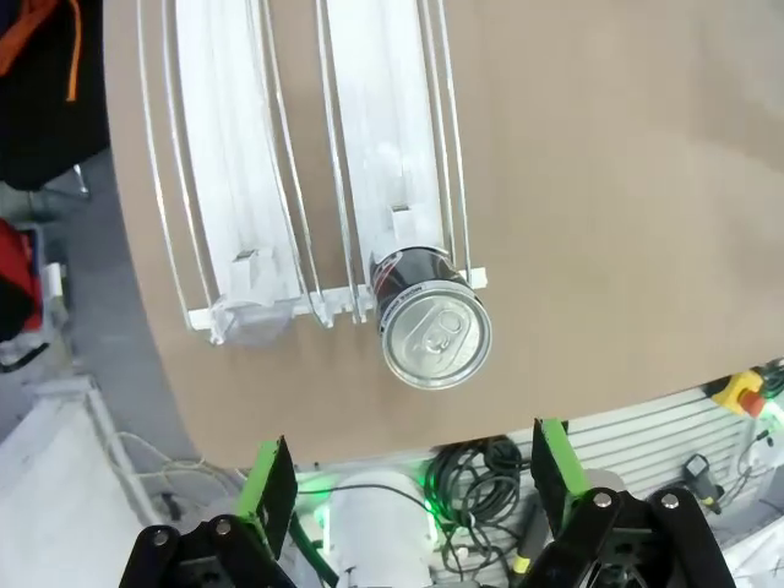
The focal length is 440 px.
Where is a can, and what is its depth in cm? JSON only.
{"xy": [434, 321], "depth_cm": 21.0}
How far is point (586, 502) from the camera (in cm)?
9.4
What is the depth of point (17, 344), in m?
1.152
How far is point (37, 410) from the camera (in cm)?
127.6
